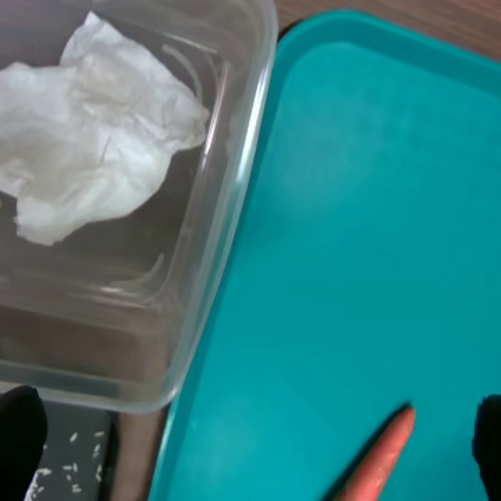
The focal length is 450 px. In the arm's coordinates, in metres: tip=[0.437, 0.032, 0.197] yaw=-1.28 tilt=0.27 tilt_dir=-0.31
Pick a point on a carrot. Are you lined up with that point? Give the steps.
Carrot: pixel (369, 473)
Going straight down, the gripper lands at: (224, 277)
Gap right in the picture: about 0.111 m
Gap up in the picture: about -0.178 m
Picture right, in the arm's axes = (cos(yaw), sin(yaw)) = (cos(-1.28), sin(-1.28)) = (0.287, -0.958)
Picture up, in the arm's axes = (-sin(yaw), cos(yaw)) = (0.958, 0.287)
Move = gap right * picture right + gap up * picture up = 0.111 * (0.287, -0.958) + (-0.178) * (0.958, 0.287) = (-0.139, -0.157) m
Goal = tip + move = (0.437, 0.032) + (-0.139, -0.157) = (0.298, -0.125) m
Length of the move = sqrt((-0.139)^2 + (-0.157)^2) = 0.210 m
Lined up (within 0.02 m)? 0.210 >= 0.02, so no
